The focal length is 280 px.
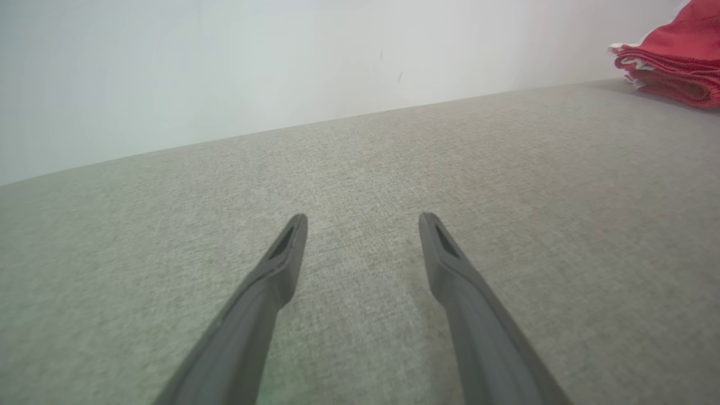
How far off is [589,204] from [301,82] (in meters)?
0.41

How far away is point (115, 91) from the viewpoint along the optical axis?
0.36 m

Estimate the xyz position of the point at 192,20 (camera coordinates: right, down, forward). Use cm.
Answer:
(-22.1, -25.3, 34.8)

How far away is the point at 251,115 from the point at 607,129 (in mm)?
454

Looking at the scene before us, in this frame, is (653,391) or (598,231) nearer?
(653,391)

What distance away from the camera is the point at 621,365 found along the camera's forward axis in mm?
82

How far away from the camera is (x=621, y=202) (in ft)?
0.50

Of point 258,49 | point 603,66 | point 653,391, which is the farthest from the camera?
point 603,66

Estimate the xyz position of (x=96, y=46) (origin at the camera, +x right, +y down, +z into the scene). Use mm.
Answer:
(-337, -212, 328)

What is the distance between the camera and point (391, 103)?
49.8cm

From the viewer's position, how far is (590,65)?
0.59 m

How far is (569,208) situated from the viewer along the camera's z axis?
15.2 cm

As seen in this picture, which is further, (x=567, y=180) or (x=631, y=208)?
(x=567, y=180)

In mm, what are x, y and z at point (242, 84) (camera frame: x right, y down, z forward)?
(-177, -193, 408)

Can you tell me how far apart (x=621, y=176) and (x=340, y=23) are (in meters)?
0.40

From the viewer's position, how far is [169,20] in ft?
1.12

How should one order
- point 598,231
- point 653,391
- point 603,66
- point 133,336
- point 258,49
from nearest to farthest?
point 653,391 < point 133,336 < point 598,231 < point 258,49 < point 603,66

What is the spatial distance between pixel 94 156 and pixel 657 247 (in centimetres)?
61.2

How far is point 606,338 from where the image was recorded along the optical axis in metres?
0.09

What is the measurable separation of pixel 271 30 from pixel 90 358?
1.404ft

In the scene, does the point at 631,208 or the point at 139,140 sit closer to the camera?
the point at 631,208

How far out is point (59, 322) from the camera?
103 millimetres

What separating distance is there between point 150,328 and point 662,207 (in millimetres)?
256
